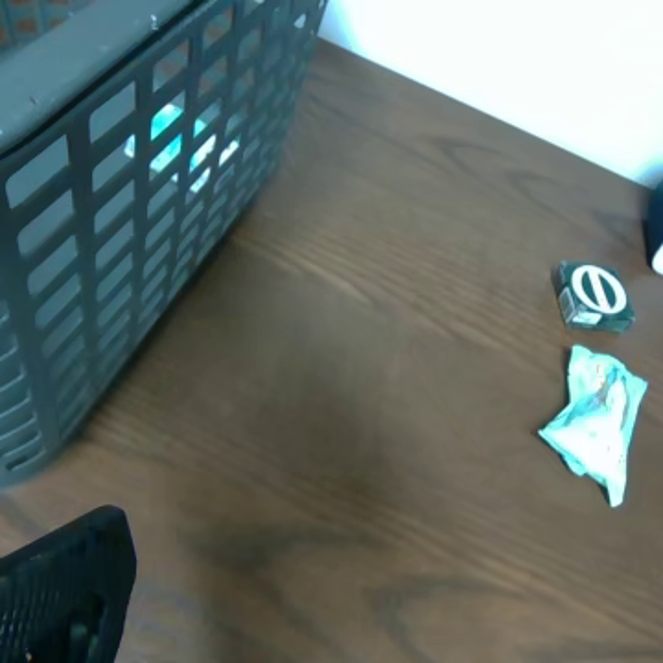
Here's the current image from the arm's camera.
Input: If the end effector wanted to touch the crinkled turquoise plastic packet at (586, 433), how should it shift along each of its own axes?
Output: right 0.126 m, down 0.190 m and forward 0.295 m
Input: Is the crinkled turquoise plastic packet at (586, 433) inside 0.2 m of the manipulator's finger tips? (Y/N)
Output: N
